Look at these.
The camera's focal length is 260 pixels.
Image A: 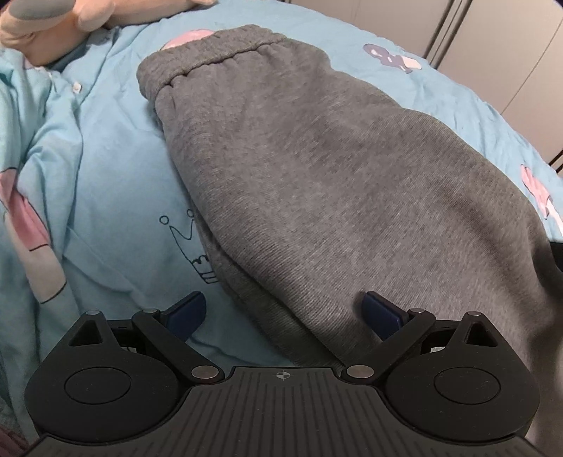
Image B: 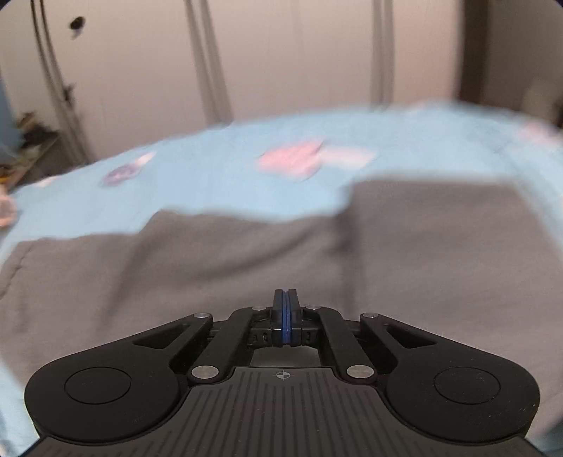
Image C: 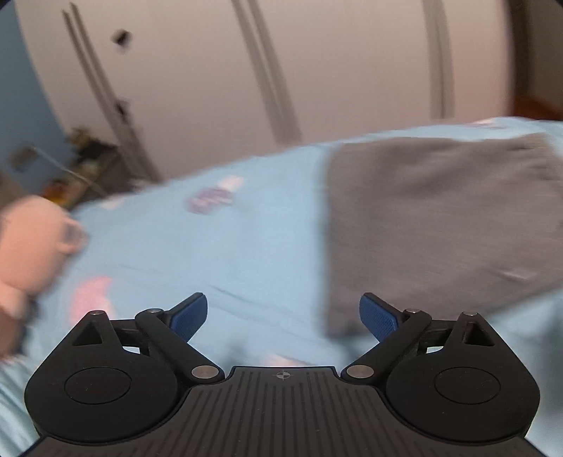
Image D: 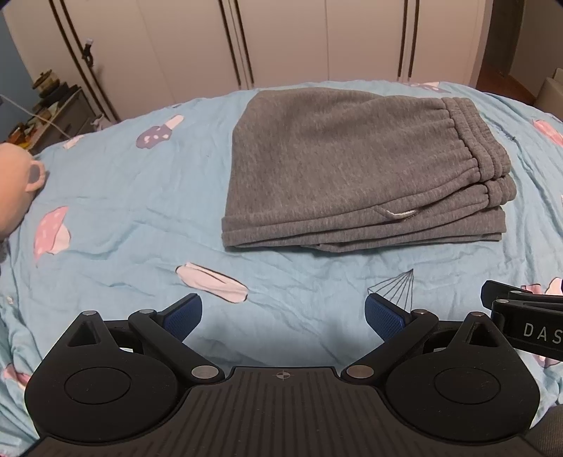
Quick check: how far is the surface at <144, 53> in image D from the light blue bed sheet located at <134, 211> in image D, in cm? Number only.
117.2
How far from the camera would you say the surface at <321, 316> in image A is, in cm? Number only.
13.0
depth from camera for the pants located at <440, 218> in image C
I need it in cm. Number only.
26.0
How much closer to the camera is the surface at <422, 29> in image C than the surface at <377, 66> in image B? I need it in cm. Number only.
26.9
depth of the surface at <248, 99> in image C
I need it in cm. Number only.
118.4
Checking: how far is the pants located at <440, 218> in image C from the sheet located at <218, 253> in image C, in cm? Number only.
30.2
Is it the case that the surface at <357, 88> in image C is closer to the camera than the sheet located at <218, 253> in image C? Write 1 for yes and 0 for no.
0
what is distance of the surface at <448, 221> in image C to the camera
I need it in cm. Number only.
25.4
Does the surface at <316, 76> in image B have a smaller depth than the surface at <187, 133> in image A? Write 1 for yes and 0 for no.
0
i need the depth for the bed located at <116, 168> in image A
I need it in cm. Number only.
18.2
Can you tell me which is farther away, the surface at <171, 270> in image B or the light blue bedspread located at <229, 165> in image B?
light blue bedspread located at <229, 165> in image B
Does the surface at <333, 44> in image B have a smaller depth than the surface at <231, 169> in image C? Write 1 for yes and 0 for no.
0
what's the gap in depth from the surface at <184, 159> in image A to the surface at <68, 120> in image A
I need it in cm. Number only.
2.9
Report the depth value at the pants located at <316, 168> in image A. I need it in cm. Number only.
18.2
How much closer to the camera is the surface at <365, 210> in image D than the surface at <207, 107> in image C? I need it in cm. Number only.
93.8
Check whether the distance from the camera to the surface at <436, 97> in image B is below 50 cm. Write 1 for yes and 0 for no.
0
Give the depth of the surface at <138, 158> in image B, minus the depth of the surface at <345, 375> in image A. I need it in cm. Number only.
41.0
